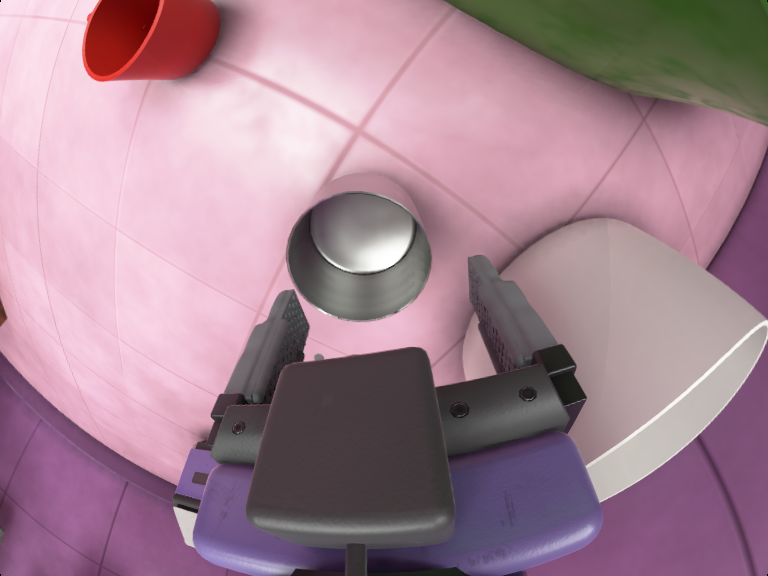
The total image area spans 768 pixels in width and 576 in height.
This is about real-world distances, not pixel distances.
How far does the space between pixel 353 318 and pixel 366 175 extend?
0.112 metres

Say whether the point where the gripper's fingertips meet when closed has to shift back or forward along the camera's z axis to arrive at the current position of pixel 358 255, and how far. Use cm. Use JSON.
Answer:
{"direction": "forward", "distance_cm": 11.0}

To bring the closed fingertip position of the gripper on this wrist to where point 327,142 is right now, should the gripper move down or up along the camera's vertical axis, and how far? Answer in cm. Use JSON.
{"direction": "up", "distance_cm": 12.4}

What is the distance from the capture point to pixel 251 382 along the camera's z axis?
98mm

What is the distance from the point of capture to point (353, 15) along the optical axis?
6.10 inches

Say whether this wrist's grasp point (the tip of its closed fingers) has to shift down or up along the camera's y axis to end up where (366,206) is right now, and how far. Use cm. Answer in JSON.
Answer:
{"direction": "up", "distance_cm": 7.4}

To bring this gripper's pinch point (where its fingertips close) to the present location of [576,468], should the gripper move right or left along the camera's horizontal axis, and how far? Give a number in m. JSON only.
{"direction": "right", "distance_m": 0.040}

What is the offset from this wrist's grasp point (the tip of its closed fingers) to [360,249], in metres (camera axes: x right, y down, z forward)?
(-0.021, -0.039, 0.107)

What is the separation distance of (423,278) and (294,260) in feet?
0.311

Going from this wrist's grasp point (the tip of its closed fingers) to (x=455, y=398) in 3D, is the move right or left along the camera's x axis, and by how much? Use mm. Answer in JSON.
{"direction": "right", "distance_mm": 18}

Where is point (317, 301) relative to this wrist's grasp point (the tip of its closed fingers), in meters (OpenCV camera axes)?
(-0.050, 0.007, 0.058)

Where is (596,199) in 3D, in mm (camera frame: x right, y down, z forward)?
(226, -94, 239)

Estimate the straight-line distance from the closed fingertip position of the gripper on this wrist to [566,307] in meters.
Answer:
0.135

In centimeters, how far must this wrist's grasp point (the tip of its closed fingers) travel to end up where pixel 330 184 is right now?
10.7

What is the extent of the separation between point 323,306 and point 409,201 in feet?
0.336

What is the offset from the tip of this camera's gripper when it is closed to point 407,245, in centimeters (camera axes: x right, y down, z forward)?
(2.2, -4.3, 10.6)

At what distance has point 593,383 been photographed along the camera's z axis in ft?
0.431

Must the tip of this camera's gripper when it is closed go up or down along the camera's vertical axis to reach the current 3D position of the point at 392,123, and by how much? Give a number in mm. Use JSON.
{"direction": "up", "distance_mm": 137}

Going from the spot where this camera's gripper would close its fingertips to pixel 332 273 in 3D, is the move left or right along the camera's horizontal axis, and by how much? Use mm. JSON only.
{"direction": "left", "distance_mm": 47}

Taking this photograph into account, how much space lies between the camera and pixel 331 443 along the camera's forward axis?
40 mm
